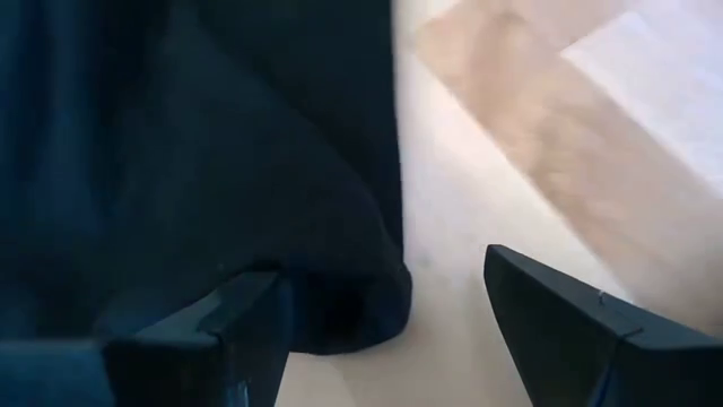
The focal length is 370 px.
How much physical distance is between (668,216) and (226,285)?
141 mm

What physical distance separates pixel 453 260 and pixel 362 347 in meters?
0.043

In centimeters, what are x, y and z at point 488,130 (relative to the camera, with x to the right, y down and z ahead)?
(5.0, -2.9, 14.3)

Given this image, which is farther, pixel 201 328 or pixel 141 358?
pixel 201 328

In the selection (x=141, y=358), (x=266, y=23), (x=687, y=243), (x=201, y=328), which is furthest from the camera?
(x=266, y=23)

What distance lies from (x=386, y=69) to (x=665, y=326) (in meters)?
0.130

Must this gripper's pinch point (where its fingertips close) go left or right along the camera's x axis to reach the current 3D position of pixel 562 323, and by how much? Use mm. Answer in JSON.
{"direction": "right", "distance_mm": 30}

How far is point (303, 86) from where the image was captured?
0.514 feet

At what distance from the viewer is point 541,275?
0.081m

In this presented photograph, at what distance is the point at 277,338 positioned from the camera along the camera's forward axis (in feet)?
0.262

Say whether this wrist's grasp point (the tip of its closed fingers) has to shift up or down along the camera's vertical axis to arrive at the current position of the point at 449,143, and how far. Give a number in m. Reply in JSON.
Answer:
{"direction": "up", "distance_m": 0.043}

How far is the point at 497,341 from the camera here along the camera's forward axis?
0.117 m

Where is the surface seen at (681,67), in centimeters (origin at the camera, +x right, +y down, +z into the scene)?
(12.5, -5.3, 14.1)

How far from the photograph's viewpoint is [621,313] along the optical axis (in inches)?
2.53

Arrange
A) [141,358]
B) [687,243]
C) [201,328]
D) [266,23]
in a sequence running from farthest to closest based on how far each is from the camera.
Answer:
[266,23] > [687,243] > [201,328] > [141,358]

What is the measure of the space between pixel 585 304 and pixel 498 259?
29mm

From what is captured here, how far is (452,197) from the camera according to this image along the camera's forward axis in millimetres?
135

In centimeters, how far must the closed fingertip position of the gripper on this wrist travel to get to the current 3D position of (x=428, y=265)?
2.3

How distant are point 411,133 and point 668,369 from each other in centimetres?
11.1

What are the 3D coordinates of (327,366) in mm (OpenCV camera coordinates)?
(-11, 54, 122)

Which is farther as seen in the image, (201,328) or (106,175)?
(106,175)

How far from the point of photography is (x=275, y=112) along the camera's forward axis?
150 mm

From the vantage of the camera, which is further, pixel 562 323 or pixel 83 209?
pixel 83 209

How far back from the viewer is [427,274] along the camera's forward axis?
0.417ft

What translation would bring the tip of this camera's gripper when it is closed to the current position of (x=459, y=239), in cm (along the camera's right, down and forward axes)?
(2.5, -0.6, 2.1)

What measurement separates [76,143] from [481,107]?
0.551 feet

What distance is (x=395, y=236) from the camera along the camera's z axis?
0.133m
